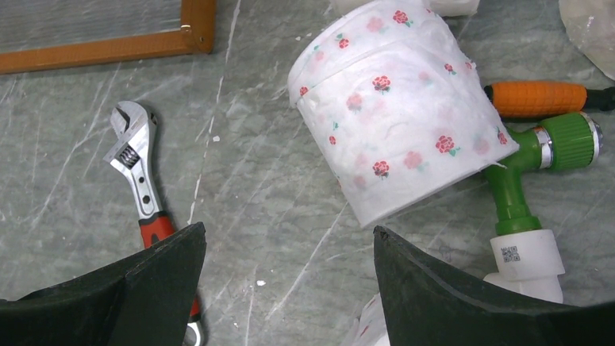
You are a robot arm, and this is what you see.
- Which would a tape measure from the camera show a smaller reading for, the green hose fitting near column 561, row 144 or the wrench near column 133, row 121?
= the green hose fitting
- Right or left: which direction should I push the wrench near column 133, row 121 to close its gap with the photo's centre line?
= right
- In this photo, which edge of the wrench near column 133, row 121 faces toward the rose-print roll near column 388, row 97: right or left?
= right
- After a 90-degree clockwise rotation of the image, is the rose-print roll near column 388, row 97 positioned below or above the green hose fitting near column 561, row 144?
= above
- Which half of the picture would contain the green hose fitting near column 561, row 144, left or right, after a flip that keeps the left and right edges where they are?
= right
